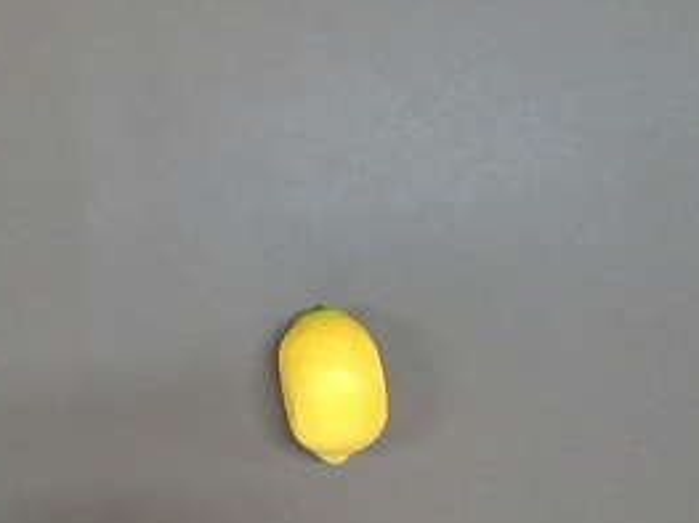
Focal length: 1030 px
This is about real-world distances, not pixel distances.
Measured point to point, pixel (575, 107) and pixel (227, 492) are 32.1 cm apart.
Relative to the camera, pixel (575, 107) sits at a depth of 65.3 cm.
The distance between the lens and pixel (14, 457) is 62.7 cm.
A string stretched from pixel (211, 17) to pixel (14, 457) would measure 30.2 cm.
The depth of pixel (450, 431) is 65.2 cm.
Seen from the camera, pixel (227, 492) lies at a depth of 64.0 cm.
The estimated depth of pixel (418, 91) from the camera is 64.4 cm.
The z-distance from the camera to pixel (184, 115) is 63.1 cm.
